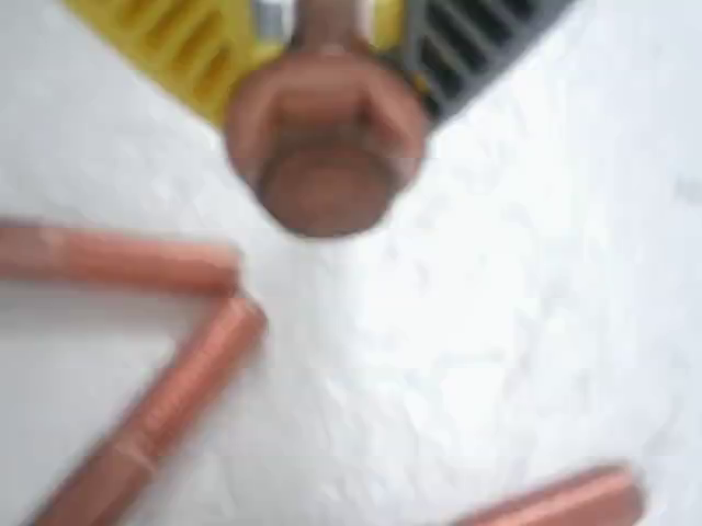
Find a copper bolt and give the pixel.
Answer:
[327, 147]

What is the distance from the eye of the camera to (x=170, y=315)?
0.591 feet

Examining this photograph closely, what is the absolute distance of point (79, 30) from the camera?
14.6 centimetres

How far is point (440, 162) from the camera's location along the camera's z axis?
16.2cm
